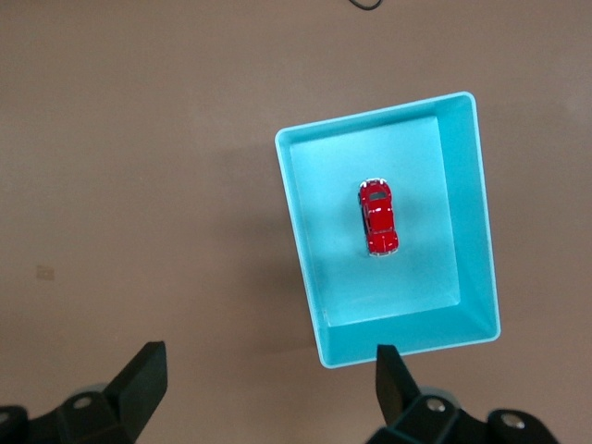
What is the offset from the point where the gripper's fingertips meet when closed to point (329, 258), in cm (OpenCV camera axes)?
(6.0, -0.5, 39.5)

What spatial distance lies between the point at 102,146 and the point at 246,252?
273 mm

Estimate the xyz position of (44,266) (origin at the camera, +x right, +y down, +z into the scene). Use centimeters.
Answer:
(-41.1, 7.1, 57.5)

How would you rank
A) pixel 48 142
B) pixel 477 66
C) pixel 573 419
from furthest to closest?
pixel 573 419, pixel 48 142, pixel 477 66

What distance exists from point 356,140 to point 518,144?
23.8cm

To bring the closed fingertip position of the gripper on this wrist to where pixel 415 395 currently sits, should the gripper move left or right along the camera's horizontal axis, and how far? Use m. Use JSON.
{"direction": "right", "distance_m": 0.048}

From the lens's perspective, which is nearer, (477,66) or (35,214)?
(477,66)

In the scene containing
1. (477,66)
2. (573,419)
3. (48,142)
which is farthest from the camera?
(573,419)

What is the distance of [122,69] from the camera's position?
1.713 feet

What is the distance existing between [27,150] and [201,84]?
11.43 inches

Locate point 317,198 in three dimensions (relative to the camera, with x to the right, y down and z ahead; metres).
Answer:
(0.029, -0.038, 0.544)

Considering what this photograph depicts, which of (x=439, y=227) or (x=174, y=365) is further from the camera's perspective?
(x=174, y=365)

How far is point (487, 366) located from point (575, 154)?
356mm

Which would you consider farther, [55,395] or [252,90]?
[55,395]

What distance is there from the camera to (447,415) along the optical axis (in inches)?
3.93

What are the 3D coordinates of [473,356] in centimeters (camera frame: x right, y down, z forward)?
(28.4, 21.7, 57.8)

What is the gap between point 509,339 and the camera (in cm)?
57.1

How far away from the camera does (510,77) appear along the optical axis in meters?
0.51

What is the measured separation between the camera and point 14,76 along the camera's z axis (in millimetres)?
528

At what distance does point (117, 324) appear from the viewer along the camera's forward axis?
0.59 metres

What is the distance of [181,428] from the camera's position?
0.62 meters

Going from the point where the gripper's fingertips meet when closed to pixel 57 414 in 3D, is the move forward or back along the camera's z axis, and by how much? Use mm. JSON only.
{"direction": "back", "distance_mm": 61}

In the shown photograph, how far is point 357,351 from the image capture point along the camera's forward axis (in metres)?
0.50

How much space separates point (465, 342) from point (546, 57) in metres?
0.42

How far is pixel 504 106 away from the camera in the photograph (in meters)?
0.51

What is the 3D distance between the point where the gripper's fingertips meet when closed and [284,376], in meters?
0.47

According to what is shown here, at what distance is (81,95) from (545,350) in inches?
32.47
